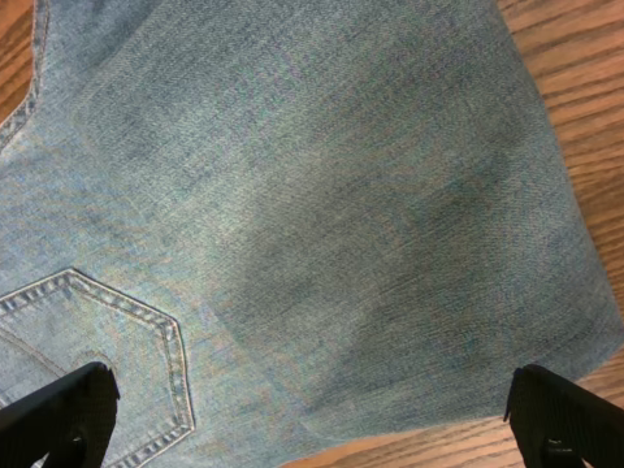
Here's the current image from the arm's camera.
[INFO] the point at 581,56 camera range: 0.16 metres.
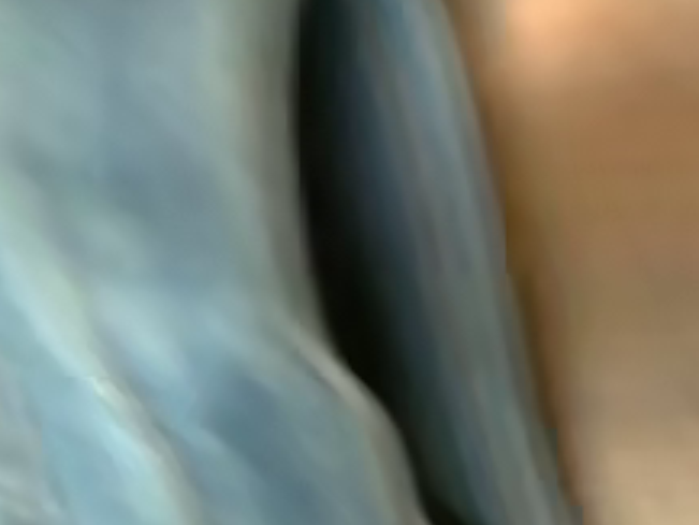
[INFO] the point at 153,378 camera range: 0.21 metres.
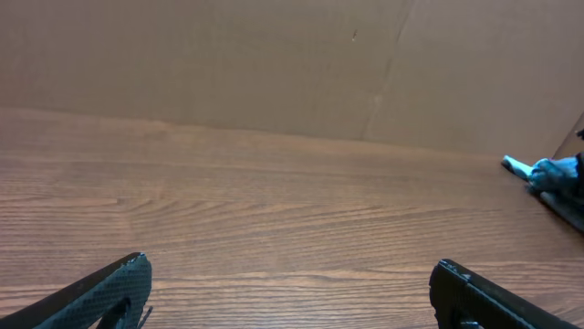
[INFO] the point at 143,114 camera range: 0.56 metres.
